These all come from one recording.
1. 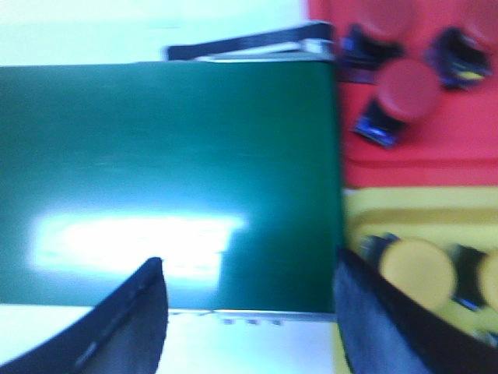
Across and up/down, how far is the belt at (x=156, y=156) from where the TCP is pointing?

Shift it 59 mm to the left and 1 mm up.

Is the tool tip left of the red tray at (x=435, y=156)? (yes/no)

Yes

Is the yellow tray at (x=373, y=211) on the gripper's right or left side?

Right!

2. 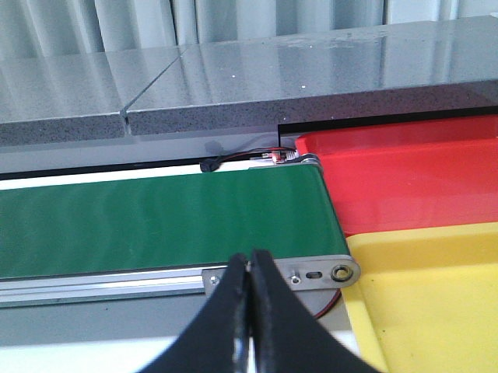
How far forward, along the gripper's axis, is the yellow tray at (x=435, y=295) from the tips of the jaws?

172 mm forward.

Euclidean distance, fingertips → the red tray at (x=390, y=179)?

Looks like 430 mm.

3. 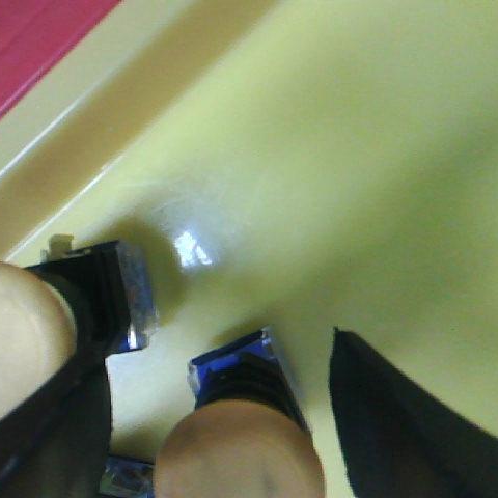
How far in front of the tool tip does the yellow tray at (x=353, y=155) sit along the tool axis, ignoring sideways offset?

Approximately 76 mm.

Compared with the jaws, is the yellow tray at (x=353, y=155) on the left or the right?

Right for the yellow tray at (x=353, y=155).

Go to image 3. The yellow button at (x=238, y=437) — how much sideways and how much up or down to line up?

2 mm to the right and 6 mm down in the gripper's frame.

